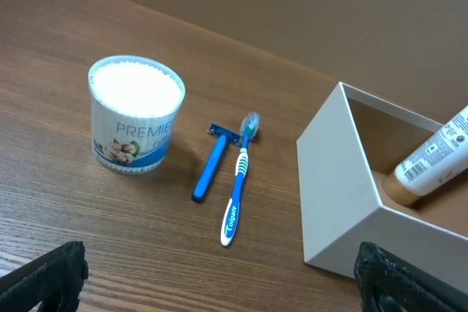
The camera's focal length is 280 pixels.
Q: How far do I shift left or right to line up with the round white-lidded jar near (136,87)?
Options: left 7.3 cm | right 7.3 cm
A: left 7.3 cm
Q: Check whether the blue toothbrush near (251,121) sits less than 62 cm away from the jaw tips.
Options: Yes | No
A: Yes
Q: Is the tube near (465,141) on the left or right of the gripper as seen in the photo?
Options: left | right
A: right
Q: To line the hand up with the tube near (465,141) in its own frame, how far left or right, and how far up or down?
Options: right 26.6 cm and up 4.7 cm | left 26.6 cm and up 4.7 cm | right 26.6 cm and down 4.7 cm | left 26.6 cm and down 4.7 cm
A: right 26.6 cm and down 4.7 cm
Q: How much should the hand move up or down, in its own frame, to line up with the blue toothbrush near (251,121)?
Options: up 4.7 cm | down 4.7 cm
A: down 4.7 cm
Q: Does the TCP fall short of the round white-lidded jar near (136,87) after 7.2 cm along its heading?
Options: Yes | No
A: Yes
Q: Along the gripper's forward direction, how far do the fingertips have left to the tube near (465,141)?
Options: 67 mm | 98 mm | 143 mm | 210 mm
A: 210 mm
